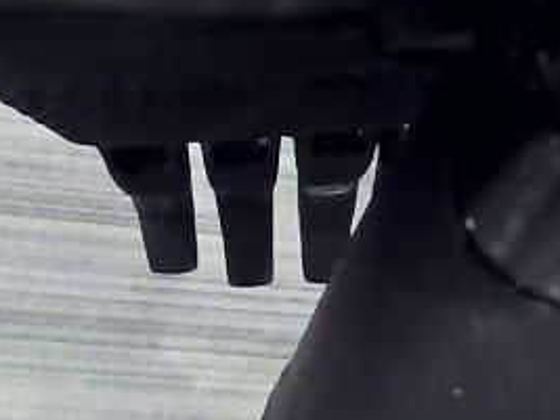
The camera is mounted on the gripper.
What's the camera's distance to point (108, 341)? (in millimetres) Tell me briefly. Point (108, 341) sits 594mm from the camera.
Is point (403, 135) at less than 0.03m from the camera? No.
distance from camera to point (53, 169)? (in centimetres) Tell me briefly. Point (53, 169) sits 64.6cm from the camera.
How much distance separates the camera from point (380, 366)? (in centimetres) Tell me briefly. Along the camera's viewing axis, point (380, 366) is 6.5cm out.
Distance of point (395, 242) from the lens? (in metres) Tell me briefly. The depth of point (395, 242) is 0.063m.
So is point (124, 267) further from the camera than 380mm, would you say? Yes.
